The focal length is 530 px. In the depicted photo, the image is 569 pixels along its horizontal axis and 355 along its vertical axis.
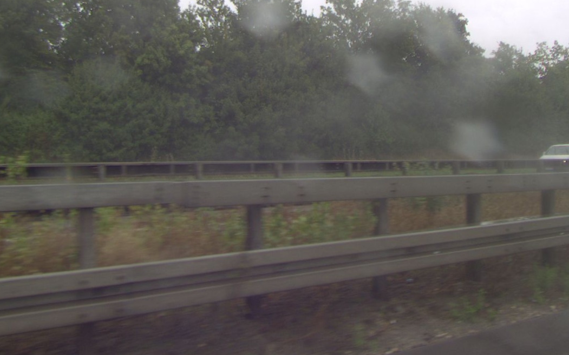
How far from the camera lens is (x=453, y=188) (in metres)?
5.32

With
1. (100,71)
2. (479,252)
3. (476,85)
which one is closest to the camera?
(479,252)

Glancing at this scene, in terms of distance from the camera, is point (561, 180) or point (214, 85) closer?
point (561, 180)

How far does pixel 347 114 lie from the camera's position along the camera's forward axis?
1458 inches

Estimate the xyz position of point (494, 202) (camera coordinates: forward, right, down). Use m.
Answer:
(7.04, 2.66, 0.30)

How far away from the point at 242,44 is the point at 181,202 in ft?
110

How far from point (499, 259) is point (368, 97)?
3315 cm

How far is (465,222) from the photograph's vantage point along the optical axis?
224 inches

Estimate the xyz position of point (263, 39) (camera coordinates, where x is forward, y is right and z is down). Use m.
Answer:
(36.75, -1.50, -9.34)

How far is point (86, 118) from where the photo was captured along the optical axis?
26.5 metres

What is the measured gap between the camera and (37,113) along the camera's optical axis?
2644 centimetres

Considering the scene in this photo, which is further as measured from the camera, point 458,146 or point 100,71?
point 458,146

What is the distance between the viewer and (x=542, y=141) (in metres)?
48.5

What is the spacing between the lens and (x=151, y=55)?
1151 inches

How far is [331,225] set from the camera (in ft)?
15.6

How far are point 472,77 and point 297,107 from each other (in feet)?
66.6

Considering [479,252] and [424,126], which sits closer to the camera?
[479,252]

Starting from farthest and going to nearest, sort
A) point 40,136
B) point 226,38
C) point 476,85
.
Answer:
point 476,85, point 226,38, point 40,136

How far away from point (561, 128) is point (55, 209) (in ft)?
183

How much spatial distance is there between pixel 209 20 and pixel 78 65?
11.4m

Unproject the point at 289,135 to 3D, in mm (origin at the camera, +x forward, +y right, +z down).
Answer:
(33376, 291, -2573)

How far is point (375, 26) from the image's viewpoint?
130 ft

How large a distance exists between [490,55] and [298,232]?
2152 inches
